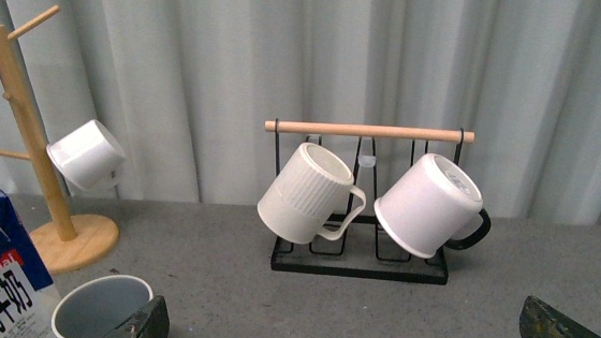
end effector tip to the dark handle distance: 45.0 centimeters
